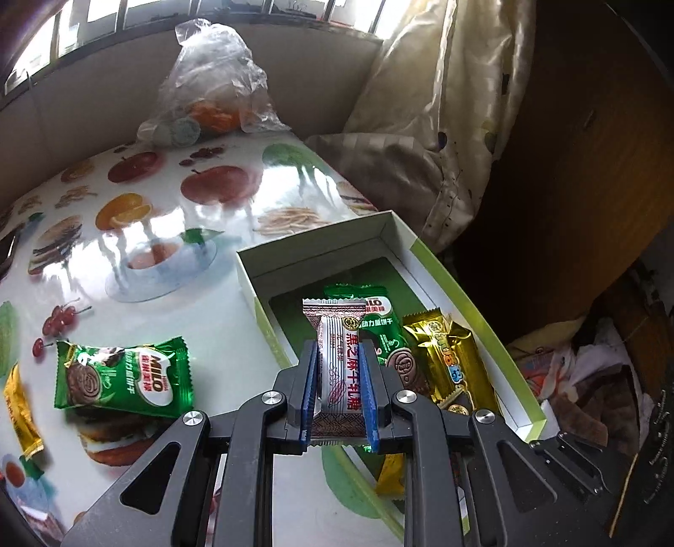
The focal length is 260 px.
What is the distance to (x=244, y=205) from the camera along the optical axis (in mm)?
247

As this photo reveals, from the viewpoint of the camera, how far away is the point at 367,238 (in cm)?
24.2

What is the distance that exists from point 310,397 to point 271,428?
0.060ft

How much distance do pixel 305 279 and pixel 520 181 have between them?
75.1 centimetres

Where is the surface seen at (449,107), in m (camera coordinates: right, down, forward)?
(0.227, -0.350, 0.394)

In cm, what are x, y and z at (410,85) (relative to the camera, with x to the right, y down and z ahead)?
(17.5, -46.5, 46.1)

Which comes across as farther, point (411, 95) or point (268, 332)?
point (411, 95)

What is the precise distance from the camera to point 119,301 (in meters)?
0.155

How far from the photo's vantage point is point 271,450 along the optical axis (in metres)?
0.064

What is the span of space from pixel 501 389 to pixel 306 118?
1.991ft

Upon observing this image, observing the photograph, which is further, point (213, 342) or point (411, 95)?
point (411, 95)

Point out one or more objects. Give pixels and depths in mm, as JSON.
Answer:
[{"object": "glossy white tabletop", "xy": [236, 337], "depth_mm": 169}, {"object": "cream curtain", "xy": [455, 109], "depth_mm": 396}]

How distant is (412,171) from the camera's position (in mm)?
505

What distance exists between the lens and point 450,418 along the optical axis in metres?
0.070

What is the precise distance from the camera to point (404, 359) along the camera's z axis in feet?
0.515

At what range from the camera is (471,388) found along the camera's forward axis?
15.8 centimetres

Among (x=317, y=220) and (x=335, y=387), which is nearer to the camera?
(x=335, y=387)

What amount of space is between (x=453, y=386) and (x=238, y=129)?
1.403 feet
